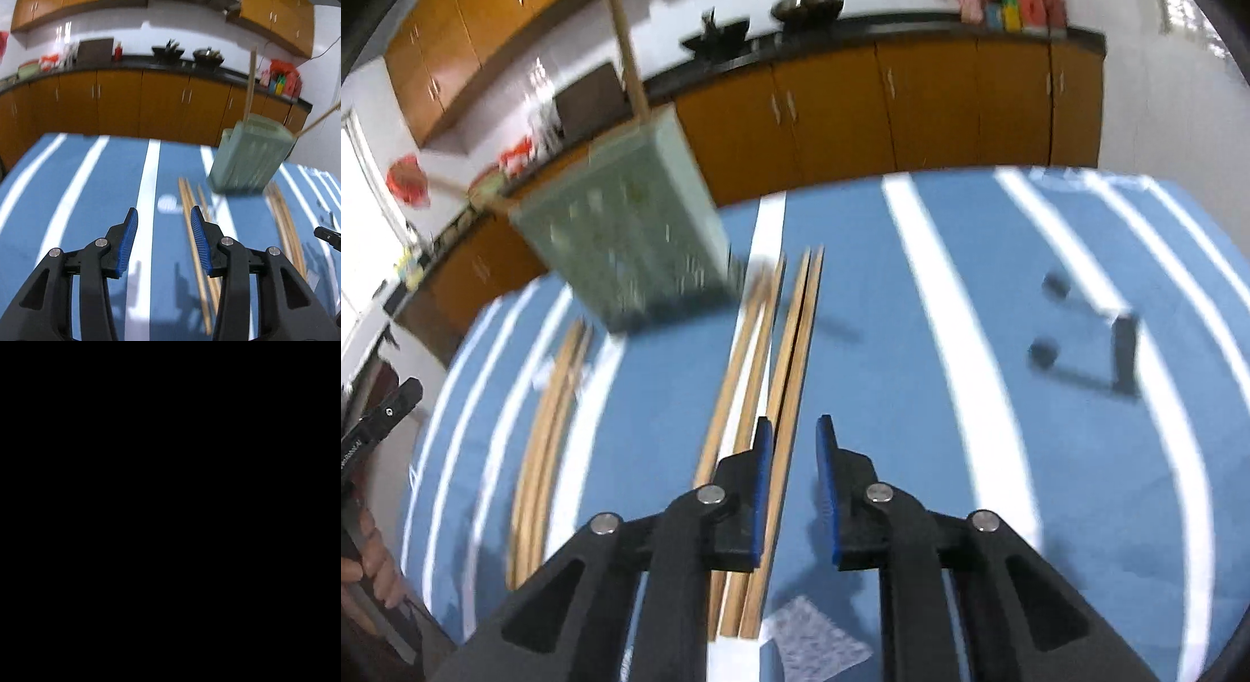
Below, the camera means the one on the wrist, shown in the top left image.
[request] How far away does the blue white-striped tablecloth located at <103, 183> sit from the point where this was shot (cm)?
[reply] 27.4 cm
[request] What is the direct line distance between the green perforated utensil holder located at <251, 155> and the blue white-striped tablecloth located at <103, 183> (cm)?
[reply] 25.8 cm
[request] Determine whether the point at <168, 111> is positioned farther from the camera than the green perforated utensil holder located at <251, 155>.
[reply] yes
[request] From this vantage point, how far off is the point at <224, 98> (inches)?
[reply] 50.1 in
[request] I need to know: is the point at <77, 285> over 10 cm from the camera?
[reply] yes
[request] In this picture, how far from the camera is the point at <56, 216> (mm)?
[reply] 202 mm
